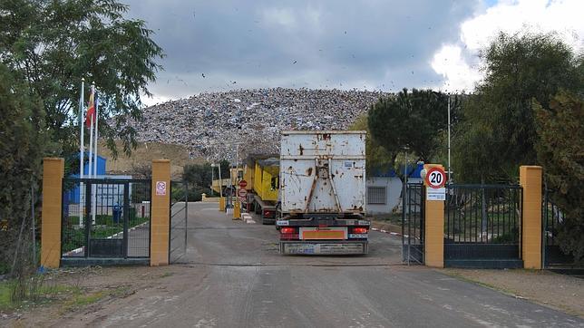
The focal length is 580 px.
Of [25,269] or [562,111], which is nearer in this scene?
[25,269]

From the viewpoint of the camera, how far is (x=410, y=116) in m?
33.2

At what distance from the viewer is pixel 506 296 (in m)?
11.2

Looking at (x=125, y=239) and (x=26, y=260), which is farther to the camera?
(x=125, y=239)

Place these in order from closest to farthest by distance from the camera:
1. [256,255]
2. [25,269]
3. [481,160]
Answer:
1. [25,269]
2. [256,255]
3. [481,160]

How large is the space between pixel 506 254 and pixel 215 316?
9.58 m

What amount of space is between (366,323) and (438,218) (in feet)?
24.4

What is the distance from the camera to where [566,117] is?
46.3 feet

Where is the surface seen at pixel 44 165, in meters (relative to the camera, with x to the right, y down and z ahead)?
(-6.31, 0.03, 14.80)

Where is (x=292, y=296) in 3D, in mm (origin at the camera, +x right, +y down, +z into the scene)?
(8, 2423, 10578)

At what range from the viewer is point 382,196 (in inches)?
1612

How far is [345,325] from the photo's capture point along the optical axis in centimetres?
825

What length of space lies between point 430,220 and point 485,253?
176 centimetres

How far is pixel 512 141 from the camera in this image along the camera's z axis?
18.9 meters

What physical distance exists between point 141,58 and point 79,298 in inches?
668

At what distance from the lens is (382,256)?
59.0ft

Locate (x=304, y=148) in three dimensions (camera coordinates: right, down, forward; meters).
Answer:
(0.38, -0.49, 17.91)

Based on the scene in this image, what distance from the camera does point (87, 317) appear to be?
29.1ft

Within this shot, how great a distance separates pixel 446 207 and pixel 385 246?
5764 mm

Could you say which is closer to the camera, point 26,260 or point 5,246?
point 26,260

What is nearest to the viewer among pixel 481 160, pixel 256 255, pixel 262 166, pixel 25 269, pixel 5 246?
pixel 25 269

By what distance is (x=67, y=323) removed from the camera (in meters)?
8.44

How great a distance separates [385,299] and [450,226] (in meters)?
6.64
